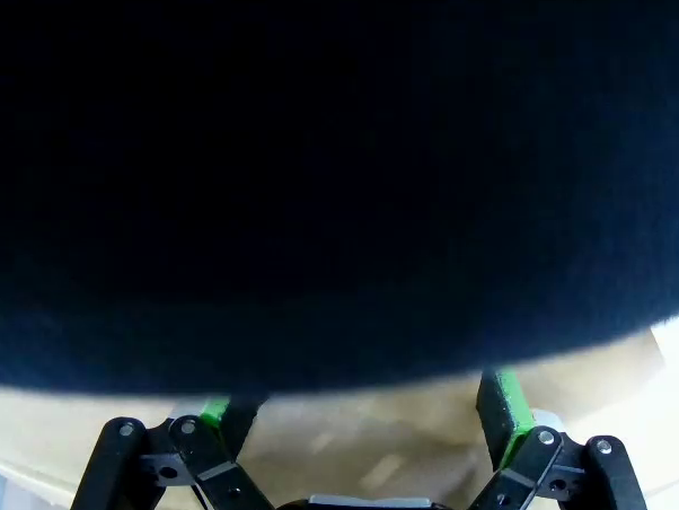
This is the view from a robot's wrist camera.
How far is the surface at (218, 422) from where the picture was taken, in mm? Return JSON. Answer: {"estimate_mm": 83}
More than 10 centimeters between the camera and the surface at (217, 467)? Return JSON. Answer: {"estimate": false}
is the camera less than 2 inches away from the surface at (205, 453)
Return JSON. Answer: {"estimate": false}
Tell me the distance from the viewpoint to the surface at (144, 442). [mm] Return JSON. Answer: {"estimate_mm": 76}
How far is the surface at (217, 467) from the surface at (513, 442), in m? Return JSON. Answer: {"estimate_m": 0.064}
